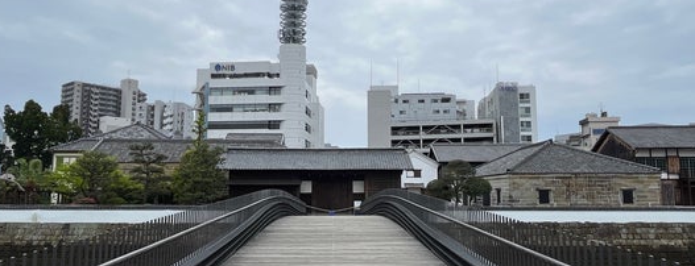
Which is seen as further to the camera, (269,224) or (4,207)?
(4,207)

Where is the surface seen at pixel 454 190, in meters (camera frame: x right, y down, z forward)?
(6.00, 3.23, 28.86)

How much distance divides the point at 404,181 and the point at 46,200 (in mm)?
24775

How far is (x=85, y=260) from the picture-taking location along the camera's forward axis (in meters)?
5.21

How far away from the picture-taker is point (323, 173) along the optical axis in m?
32.2

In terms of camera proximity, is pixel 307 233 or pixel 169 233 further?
pixel 307 233

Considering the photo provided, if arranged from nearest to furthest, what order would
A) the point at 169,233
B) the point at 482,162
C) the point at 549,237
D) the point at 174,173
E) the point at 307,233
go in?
1. the point at 549,237
2. the point at 169,233
3. the point at 307,233
4. the point at 174,173
5. the point at 482,162

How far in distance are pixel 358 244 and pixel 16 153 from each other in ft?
136

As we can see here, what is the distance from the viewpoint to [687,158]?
3450 cm

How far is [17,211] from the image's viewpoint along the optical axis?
21.2 m

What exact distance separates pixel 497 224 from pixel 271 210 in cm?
1001

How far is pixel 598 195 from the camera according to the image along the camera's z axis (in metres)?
30.6

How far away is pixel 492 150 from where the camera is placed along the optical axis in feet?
159

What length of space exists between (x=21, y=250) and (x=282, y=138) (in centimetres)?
3517

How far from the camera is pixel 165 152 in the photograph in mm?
37435

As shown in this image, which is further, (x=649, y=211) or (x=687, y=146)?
(x=687, y=146)

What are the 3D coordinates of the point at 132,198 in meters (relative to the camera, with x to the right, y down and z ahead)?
(-11.15, 3.39, 26.33)

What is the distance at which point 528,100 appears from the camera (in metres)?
74.7

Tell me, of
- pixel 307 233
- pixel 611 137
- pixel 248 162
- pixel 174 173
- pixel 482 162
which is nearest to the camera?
pixel 307 233

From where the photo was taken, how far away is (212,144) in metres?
41.0

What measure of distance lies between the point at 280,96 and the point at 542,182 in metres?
40.8

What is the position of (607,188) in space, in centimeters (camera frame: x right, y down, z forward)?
(1533, 332, 3044)

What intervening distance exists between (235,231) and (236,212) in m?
0.46
